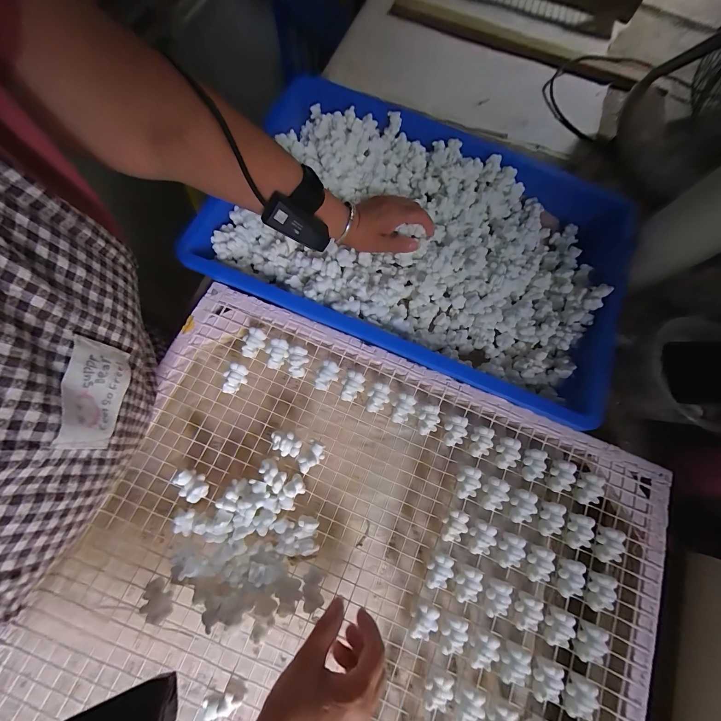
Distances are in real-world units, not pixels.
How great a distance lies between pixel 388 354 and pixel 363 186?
27.1 centimetres

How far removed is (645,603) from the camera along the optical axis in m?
0.314

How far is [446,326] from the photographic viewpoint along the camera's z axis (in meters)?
0.431

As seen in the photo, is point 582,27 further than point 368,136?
Yes

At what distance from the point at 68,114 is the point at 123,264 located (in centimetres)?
8.7

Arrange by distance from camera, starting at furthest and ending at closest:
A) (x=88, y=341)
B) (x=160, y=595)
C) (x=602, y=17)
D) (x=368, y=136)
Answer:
(x=602, y=17), (x=368, y=136), (x=160, y=595), (x=88, y=341)

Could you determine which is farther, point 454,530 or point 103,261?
point 454,530

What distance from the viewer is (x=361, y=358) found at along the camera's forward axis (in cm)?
37.7

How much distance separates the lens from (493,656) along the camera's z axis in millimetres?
291

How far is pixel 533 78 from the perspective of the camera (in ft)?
1.783

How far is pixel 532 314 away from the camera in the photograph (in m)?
0.428

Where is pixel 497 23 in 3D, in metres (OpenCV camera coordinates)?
(0.247, -0.609, 0.549)

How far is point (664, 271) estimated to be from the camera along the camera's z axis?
0.419m

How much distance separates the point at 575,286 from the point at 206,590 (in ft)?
1.873

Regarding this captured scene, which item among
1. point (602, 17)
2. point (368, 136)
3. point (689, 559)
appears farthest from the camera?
point (602, 17)

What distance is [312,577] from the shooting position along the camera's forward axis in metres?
0.310

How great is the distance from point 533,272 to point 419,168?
0.230 m

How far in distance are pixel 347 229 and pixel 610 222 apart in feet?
1.260

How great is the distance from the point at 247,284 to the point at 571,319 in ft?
1.409

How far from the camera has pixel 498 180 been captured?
447 millimetres

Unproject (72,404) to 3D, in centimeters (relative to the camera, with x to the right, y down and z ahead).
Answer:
(-16.5, 2.5, 17.4)

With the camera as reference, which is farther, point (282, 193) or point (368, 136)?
point (368, 136)

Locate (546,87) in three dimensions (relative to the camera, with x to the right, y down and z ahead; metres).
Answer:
(0.340, -0.499, 0.554)
